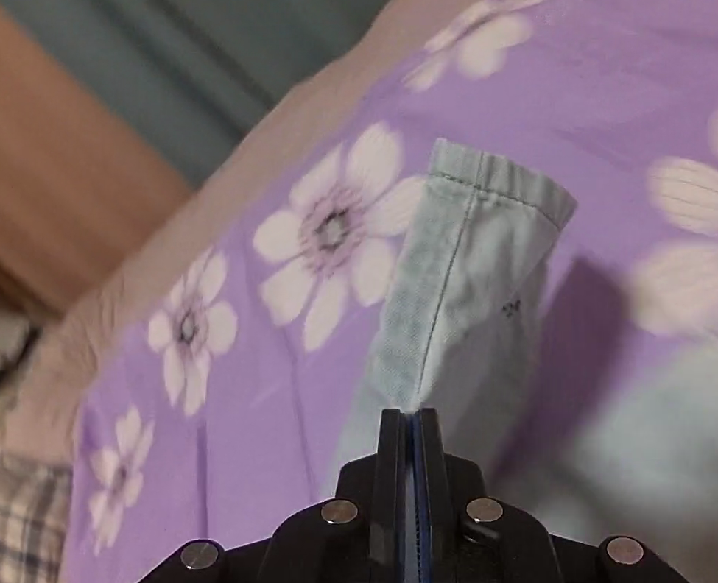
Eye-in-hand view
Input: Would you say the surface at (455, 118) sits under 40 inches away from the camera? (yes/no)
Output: yes
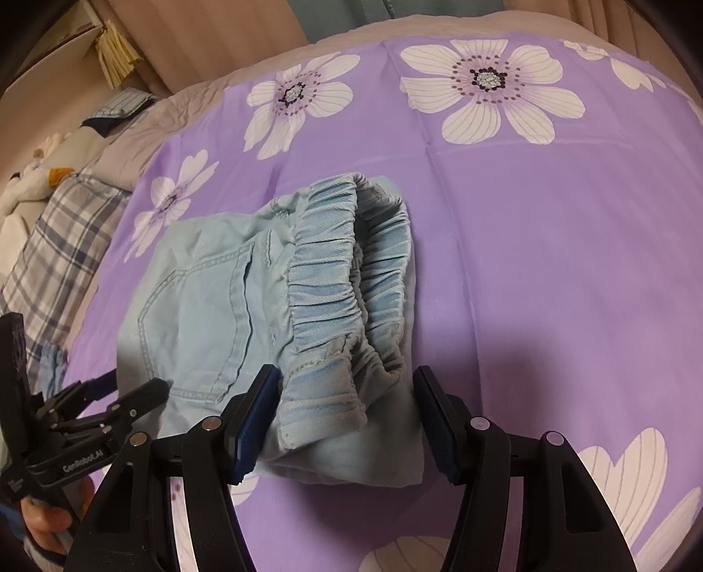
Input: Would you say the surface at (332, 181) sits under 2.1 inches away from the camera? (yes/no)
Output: no
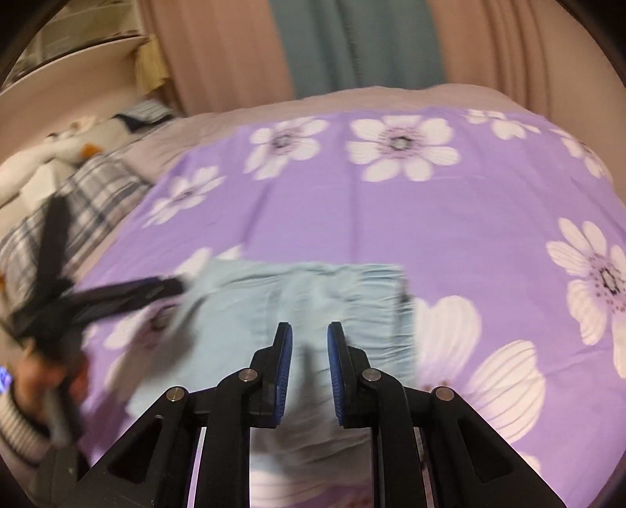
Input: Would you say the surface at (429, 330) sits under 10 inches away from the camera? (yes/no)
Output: yes
